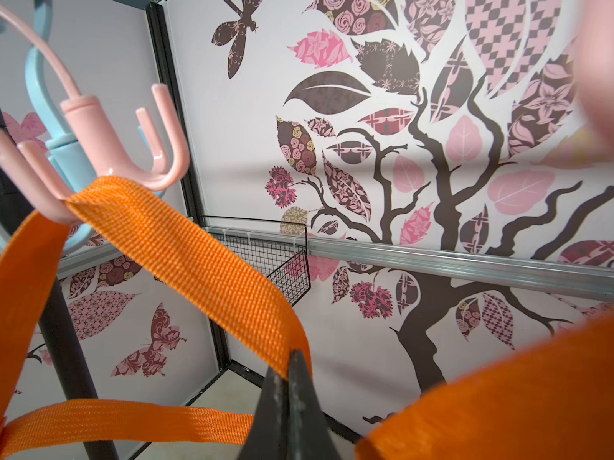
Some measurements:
The camera is separated from the surface at (x=336, y=160) by forty-eight centimetres.
The distance between the lens and the surface at (x=328, y=363) is sixty-four centimetres.
Of the surface at (x=240, y=160) and the surface at (x=497, y=108), the one in front from the camera's view is the surface at (x=497, y=108).
